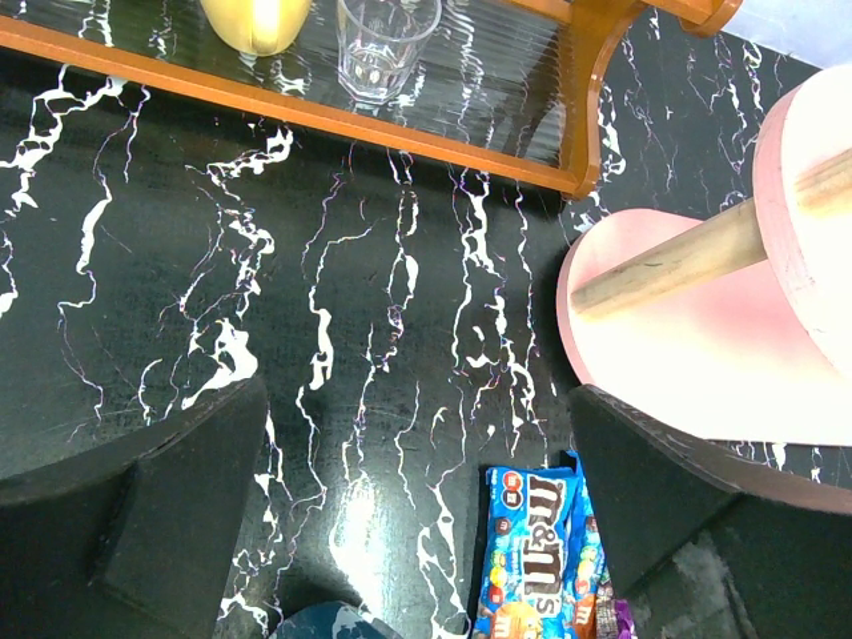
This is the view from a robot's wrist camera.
Input: Suppose a detector swapped the horizontal pixel positions of the blue packet at pixel (530,499) and the rounded beige mug, with x growing rightward. Would the x-value it gives the rounded beige mug be too large or too small?
Output: Too large.
Input: To make the rounded beige mug bump the blue packet at pixel (530,499) by a sideways shove, should the shove go leftward or rightward, as the camera sees it?
Output: Rightward.
Input: If the photo is cropped starting at the lower edge, would the rounded beige mug be removed before the blue packet at pixel (530,499)?
Output: No.
Input: Moving your eyes downward from the top of the picture, which do you hit first: the rounded beige mug or the blue packet at pixel (530,499)?
Output: The rounded beige mug.
